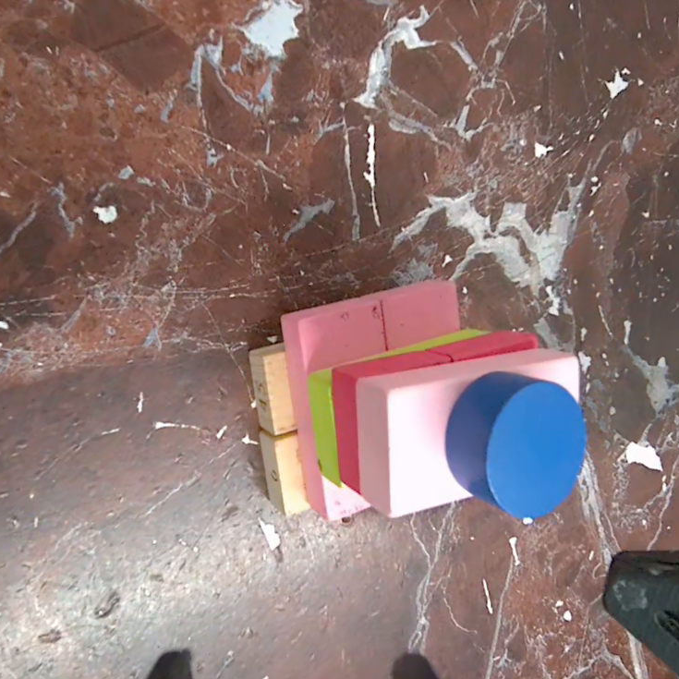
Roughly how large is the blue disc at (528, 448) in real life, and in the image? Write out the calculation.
True size ≈ 3.3 cm
Edges: (448, 429), (582, 461)
Apparent size = √((582 − 448)² + (461 − 429)²) = 138 px
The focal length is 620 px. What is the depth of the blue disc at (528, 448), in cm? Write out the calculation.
Distance = focal length × true size ÷ apparent size = 620 × 3.3 ÷ 138 = 14.8 cm
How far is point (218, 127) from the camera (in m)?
0.196
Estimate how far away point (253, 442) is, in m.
0.211
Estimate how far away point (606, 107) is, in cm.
26.4
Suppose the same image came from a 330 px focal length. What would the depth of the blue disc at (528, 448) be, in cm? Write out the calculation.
Distance = focal length × true size ÷ apparent size = 330 × 3.3 ÷ 138 = 7.9 cm
